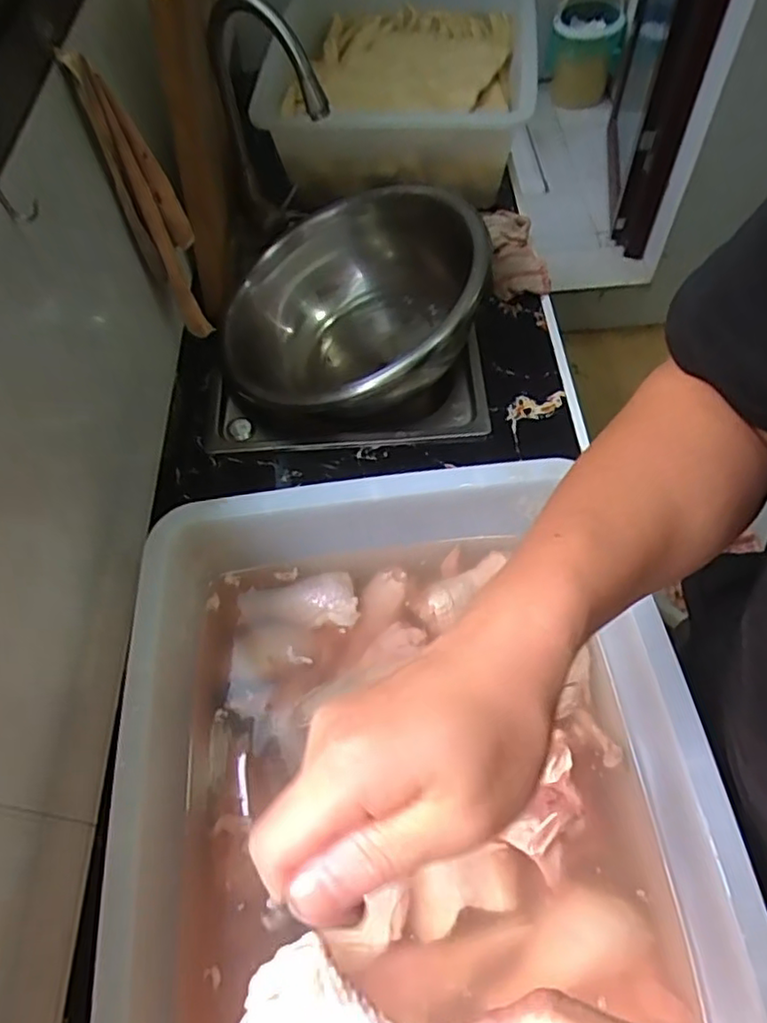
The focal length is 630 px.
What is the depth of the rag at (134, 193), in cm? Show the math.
Endpoints: (81, 55), (202, 338)
Physical size: about 30.2 cm
Size in pixels = sqrt((202 - 81)^2 + (338 - 55)^2) = 308 px
Distance = focal length * physical size / size in pixels = 630 * 30.2 / 308 = 61.8 cm
